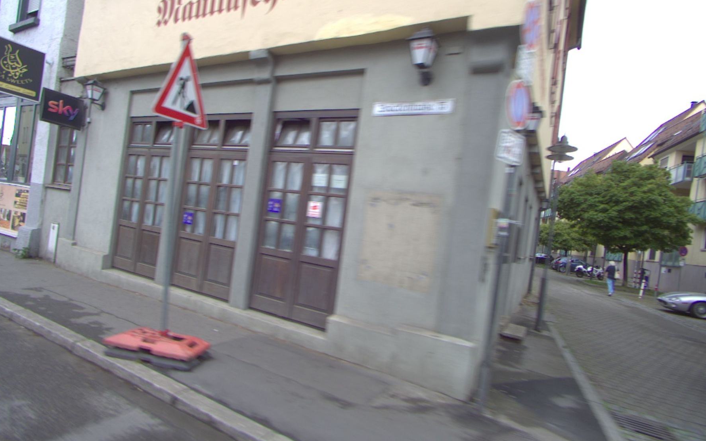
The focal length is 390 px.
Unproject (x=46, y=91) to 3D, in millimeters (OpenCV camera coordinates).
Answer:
(-5410, -2181, 6855)

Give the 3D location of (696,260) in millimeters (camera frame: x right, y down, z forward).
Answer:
(21287, 2426, 24655)

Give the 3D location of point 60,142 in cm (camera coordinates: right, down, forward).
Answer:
(-607, -155, 805)

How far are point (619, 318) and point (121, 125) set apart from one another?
528 inches

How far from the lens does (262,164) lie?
5249 millimetres

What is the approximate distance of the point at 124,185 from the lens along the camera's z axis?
6.77m

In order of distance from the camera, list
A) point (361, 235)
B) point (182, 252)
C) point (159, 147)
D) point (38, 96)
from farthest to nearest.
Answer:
1. point (38, 96)
2. point (159, 147)
3. point (182, 252)
4. point (361, 235)

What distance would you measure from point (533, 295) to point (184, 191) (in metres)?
12.1

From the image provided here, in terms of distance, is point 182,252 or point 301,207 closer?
point 301,207

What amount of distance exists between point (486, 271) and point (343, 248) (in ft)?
5.43

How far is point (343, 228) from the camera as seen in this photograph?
465 cm

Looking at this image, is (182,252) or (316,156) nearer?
(316,156)

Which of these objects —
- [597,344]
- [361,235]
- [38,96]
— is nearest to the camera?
[361,235]

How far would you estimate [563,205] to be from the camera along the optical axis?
25.4m

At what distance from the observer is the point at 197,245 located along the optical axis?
19.0 ft

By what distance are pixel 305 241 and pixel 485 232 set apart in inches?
85.2

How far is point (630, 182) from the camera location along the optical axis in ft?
74.4

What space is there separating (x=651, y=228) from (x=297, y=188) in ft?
81.9

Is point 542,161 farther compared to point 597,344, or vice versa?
point 542,161

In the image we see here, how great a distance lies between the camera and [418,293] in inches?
160

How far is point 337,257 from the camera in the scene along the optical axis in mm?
4654

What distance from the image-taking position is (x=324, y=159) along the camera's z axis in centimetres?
480

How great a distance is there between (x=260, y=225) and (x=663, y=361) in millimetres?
7291
